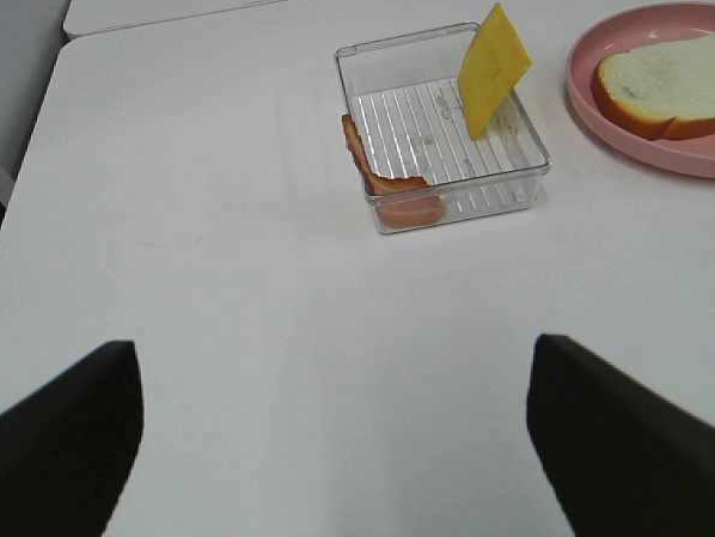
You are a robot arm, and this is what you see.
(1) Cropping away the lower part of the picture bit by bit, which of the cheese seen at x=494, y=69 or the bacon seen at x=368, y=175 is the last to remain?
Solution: the cheese
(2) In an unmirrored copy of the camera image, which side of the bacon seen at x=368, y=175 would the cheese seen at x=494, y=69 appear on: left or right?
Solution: right
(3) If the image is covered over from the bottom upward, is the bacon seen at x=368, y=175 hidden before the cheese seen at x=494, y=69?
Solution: yes
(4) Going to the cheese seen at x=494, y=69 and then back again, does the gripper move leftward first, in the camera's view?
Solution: no
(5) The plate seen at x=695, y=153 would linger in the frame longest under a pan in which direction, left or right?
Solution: right
